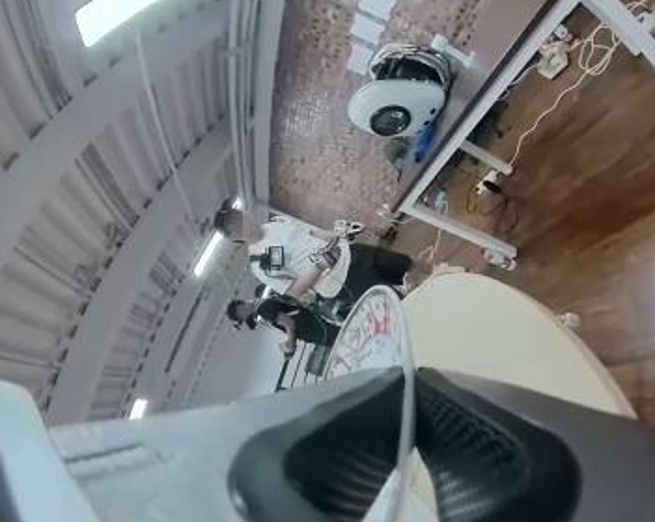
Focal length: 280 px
The depth of the surface at (323, 170) minus the depth of the surface at (206, 105) comes out to 0.9 m.
The camera sees the surface at (256, 77) at a depth of 3.0 m.
Seen from the camera, the surface at (228, 101) lies at a depth of 3.4 m.
The range from the camera to the surface at (284, 327) is 2.6 m.
From the lens, the surface at (342, 170) is about 3.8 m away.
From where the picture was taken, the surface at (249, 120) is about 3.5 m away.
The straight-line distance between the surface at (256, 77) and the surface at (284, 327) is 2.7 m.
Going straight from the surface at (323, 170) to the surface at (206, 105) covers 1.7 m.
